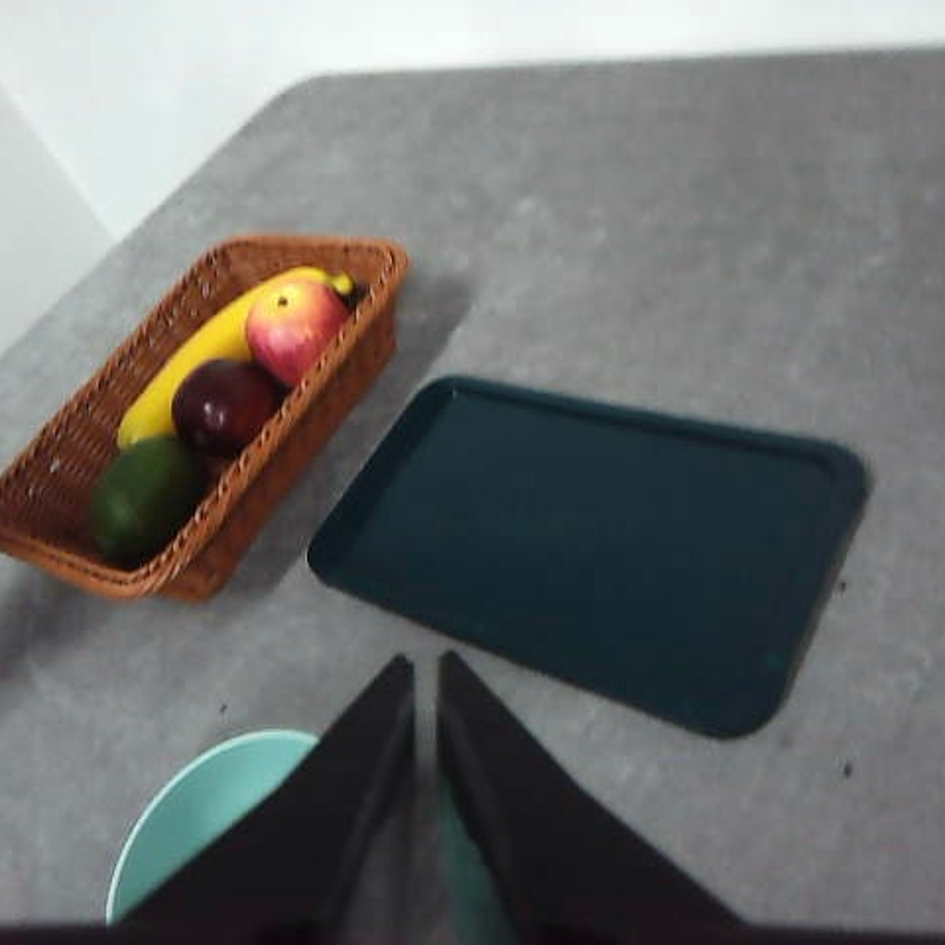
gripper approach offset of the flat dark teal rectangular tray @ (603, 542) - 30.2 cm
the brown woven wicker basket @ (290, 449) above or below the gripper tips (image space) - Above
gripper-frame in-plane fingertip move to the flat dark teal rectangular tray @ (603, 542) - 9.2 cm to the right and 12.5 cm down
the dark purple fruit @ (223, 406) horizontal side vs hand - Left
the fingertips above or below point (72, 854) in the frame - Above
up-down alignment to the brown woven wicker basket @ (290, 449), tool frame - 11.2 cm down
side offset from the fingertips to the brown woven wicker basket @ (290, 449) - 8.0 cm to the left
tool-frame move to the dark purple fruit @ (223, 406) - 12.2 cm to the left, 8.9 cm down and 42.0 cm forward
